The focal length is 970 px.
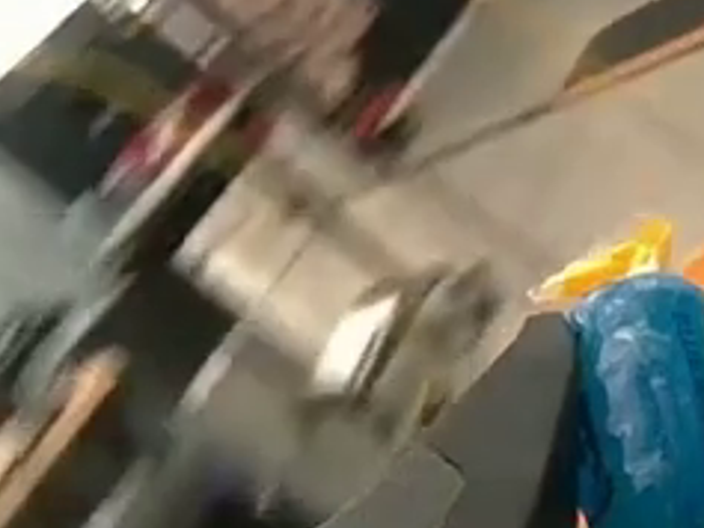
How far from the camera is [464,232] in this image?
399.5 cm

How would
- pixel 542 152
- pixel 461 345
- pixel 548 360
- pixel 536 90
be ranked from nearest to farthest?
pixel 548 360 < pixel 461 345 < pixel 542 152 < pixel 536 90

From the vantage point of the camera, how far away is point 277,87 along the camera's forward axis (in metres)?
4.642

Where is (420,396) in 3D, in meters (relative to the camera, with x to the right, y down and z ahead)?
(0.245, 0.448, 3.362)

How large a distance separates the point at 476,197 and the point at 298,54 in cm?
114.3

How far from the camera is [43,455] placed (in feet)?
8.206

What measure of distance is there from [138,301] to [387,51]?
1.984 meters

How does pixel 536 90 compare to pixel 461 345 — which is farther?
pixel 536 90

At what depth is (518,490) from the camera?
0.064 metres

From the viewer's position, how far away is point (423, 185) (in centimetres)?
474.3

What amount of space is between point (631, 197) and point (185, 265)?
1.608 meters

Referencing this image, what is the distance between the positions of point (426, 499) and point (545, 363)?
0.025 m

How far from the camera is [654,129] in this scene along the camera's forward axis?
3.154 meters

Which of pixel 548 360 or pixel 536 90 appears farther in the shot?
pixel 536 90

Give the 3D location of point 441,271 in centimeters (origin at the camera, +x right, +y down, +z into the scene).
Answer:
(35.0, 2.7, 371.8)

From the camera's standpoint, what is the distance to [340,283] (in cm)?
385.3

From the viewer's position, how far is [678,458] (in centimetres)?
9.5

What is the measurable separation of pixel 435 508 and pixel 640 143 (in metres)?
3.312

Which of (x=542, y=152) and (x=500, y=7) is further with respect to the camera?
(x=500, y=7)

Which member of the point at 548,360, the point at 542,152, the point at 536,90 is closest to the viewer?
the point at 548,360

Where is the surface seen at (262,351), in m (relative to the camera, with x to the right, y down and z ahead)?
(-0.287, 0.299, 3.544)

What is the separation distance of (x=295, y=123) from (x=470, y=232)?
1.138m

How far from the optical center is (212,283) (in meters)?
3.641
